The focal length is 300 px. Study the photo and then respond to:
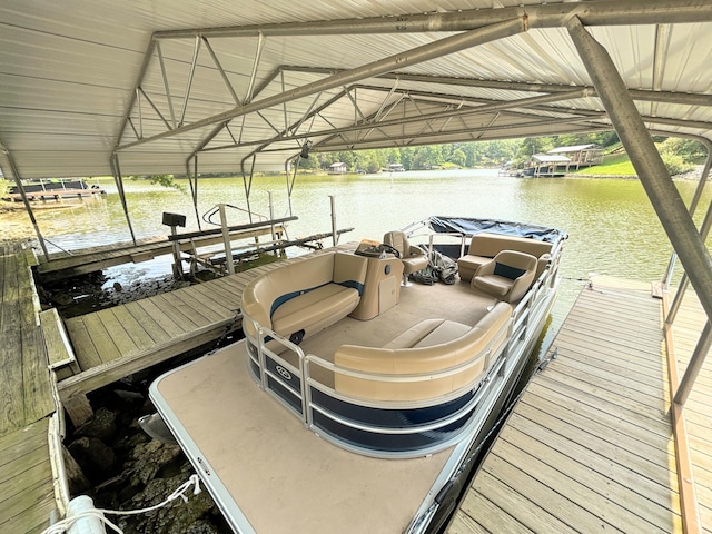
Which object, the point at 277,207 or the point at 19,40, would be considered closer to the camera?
the point at 19,40

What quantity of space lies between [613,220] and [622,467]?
11.3 m

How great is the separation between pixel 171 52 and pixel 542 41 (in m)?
4.63

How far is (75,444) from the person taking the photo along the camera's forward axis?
2.70m

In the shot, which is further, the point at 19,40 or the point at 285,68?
the point at 285,68

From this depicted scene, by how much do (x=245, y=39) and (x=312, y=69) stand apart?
1.10 m

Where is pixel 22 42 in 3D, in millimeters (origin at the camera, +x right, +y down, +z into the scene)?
(-3721, -2504, 3320)

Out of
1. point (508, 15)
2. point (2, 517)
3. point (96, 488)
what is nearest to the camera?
point (508, 15)

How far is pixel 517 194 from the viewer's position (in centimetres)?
1523

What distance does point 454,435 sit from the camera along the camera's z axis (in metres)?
2.08

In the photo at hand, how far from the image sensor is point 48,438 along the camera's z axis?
2.09 metres

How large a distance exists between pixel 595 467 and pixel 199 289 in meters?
5.11

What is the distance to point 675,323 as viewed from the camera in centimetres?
352

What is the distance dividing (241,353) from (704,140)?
5586mm

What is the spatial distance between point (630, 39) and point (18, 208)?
2919cm

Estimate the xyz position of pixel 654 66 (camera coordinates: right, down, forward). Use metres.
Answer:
(2.01, -1.35, 2.00)

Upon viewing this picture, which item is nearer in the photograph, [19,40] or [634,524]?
[634,524]

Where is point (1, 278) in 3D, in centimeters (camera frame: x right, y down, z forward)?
(-632, 21, 530)

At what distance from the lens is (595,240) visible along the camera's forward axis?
8641mm

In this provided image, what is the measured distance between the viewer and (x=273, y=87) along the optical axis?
18.8 ft

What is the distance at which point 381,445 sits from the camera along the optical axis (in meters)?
1.97

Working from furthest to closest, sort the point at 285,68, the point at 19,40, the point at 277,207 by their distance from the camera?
the point at 277,207 > the point at 285,68 > the point at 19,40

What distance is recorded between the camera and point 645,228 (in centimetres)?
941
